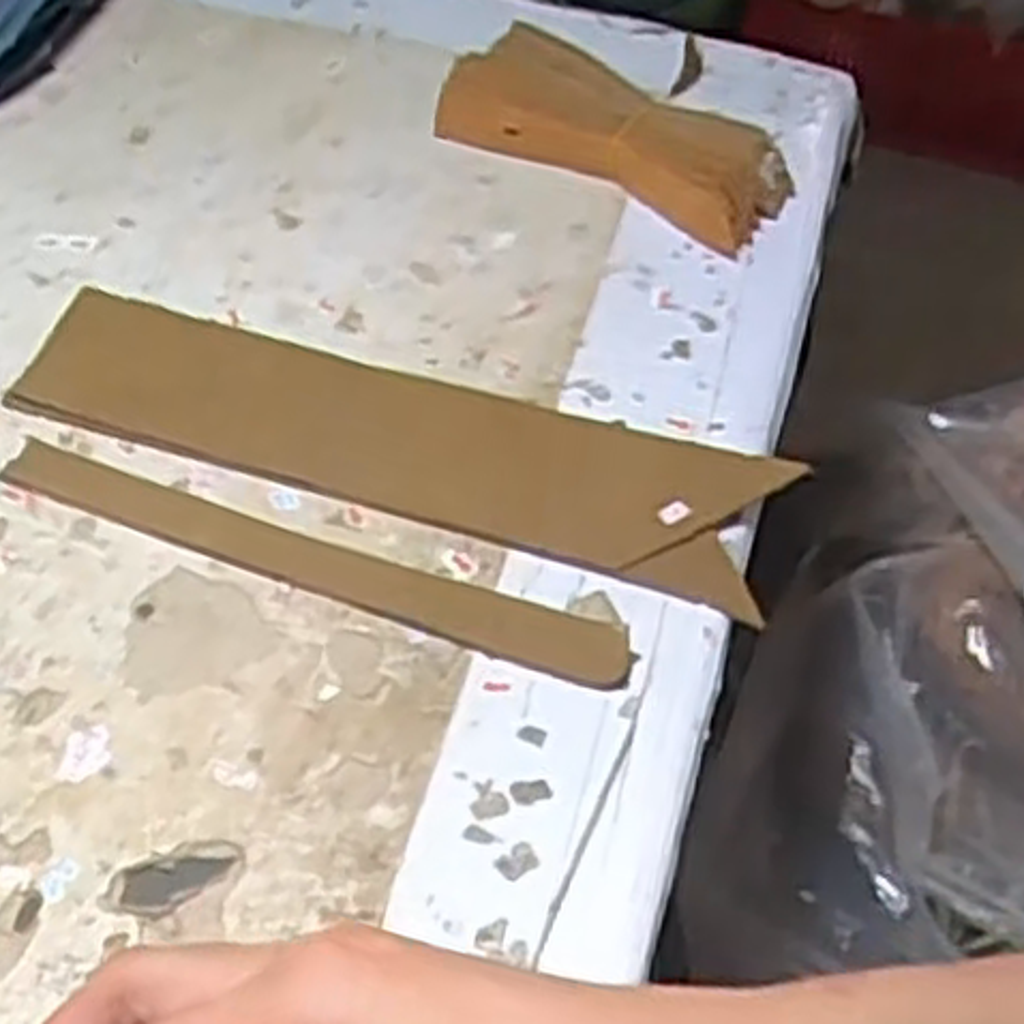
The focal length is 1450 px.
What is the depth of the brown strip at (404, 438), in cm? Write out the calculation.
Endpoints: (22, 371), (746, 585)
Actual size ≈ 23.6 cm
Size in pixels = √((746 - 22)² + (585 - 371)²) = 755 px
Depth = focal length · actual size / size in pixels = 1450 · 23.6 / 755 = 45.3 cm
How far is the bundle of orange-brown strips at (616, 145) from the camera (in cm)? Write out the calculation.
Endpoints: (450, 68), (784, 204)
Actual size ≈ 13.5 cm
Size in pixels = √((784 - 450)² + (204 - 68)²) = 361 px
Depth = focal length · actual size / size in pixels = 1450 · 13.5 / 361 = 54.2 cm
